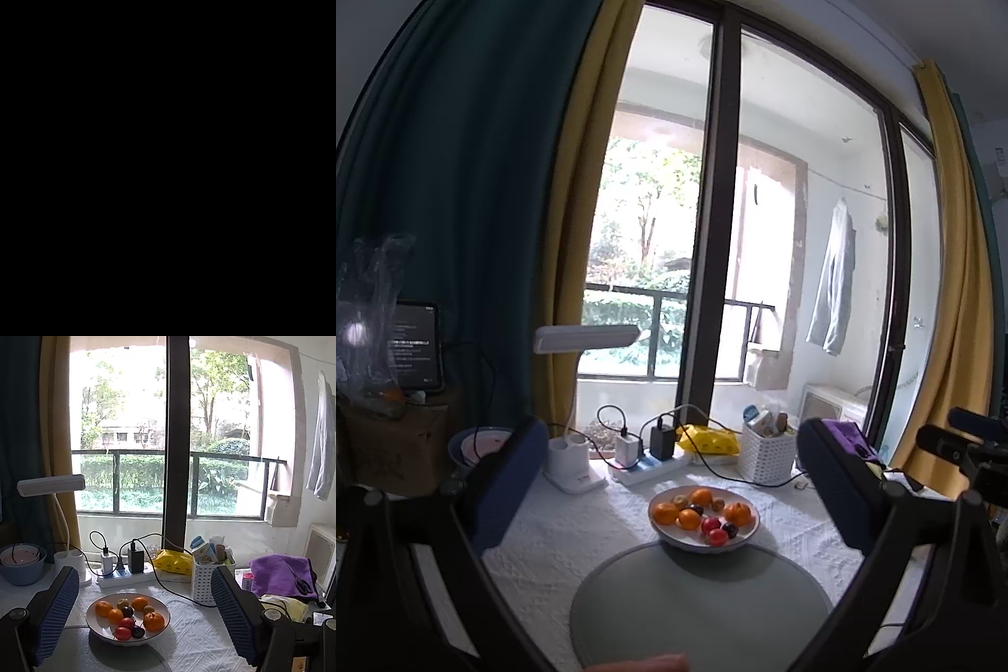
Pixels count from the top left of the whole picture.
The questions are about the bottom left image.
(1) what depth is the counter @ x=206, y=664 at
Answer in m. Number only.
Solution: 0.327
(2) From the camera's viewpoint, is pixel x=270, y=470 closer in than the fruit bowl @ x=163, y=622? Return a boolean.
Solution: false
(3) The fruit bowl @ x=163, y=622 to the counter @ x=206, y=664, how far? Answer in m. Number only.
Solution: 0.125
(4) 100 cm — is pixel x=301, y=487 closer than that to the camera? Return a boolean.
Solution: false
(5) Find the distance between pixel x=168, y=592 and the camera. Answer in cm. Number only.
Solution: 57.0
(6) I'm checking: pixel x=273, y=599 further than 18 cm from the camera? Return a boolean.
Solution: true
